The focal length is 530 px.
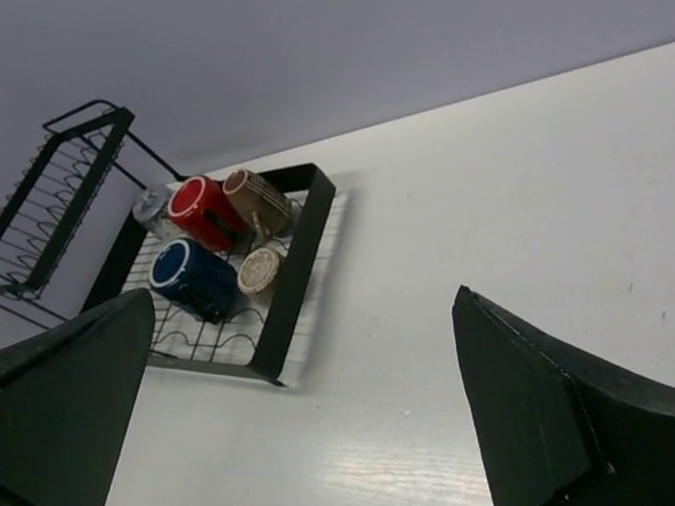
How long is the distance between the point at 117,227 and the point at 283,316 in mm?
544

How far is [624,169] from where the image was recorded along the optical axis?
0.533 meters

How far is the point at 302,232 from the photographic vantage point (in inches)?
25.43

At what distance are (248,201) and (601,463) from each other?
64.1cm

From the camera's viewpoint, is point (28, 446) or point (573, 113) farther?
point (573, 113)

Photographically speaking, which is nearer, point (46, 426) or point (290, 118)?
point (46, 426)

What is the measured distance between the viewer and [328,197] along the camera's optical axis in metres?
0.700

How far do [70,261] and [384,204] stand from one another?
58.7cm

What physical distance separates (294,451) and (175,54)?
548 millimetres

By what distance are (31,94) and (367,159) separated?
23.13 inches

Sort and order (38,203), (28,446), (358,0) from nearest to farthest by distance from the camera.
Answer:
(28,446)
(358,0)
(38,203)

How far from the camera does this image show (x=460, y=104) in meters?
0.704

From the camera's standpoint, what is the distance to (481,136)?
0.655 metres

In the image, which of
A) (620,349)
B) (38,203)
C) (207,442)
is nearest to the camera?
(620,349)

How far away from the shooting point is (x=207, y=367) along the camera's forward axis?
618 mm

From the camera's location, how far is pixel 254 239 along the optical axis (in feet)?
2.473

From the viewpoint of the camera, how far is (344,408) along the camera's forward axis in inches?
22.19

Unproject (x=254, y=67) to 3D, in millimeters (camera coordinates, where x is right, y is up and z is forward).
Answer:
(-116, 257, 718)

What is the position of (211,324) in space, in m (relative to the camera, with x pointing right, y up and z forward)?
(-0.170, -0.096, 0.706)

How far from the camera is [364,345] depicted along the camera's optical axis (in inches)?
23.24

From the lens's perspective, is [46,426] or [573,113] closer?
[46,426]

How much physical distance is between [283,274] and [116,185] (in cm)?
56.2

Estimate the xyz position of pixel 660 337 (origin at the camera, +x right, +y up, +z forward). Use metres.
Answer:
(0.267, -0.070, 0.442)
